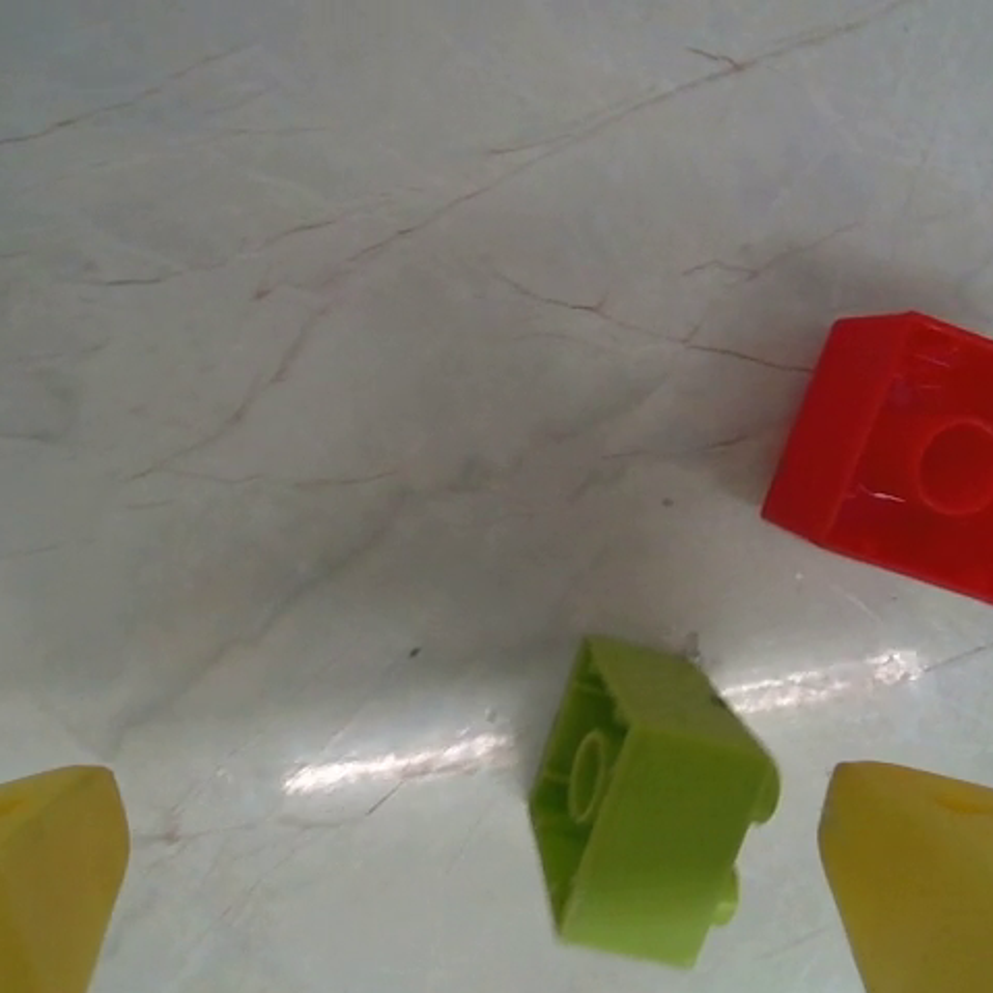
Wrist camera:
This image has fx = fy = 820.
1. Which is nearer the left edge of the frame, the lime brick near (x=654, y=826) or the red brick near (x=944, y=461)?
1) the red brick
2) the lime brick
2
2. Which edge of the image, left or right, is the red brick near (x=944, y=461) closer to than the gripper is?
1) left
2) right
2
